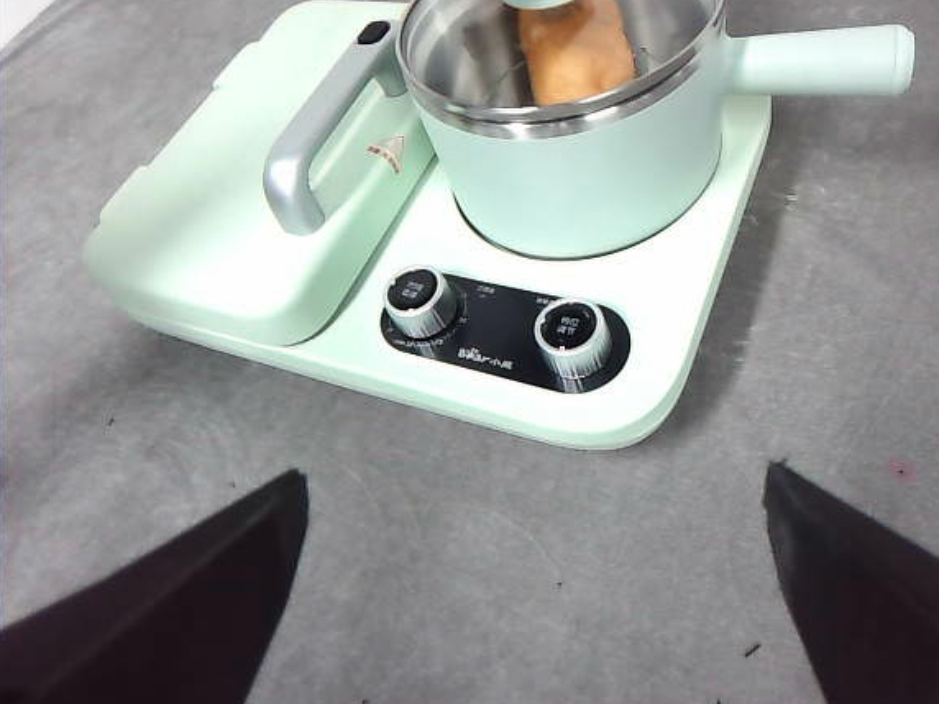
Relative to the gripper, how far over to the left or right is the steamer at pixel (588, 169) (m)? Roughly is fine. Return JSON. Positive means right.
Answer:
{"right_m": 0.02}
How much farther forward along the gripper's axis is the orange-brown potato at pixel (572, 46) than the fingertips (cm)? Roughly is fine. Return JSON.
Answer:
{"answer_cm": 27}
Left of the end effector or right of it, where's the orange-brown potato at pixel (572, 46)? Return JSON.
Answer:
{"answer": "right"}
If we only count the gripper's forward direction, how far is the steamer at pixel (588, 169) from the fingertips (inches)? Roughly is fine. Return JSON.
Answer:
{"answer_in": 9}
